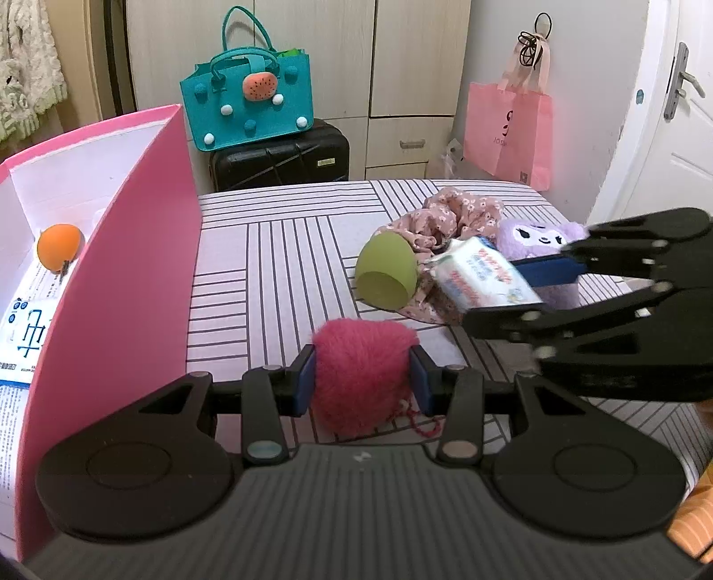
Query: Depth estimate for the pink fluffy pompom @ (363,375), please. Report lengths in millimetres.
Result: ~137 mm
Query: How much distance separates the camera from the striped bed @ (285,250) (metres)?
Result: ~0.246 m
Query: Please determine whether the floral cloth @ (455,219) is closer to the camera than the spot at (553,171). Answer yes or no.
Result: yes
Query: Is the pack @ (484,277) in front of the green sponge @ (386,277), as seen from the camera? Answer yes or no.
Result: yes
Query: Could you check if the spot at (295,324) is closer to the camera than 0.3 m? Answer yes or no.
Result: yes
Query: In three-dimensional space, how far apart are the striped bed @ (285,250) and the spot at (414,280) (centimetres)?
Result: ~10.1 cm
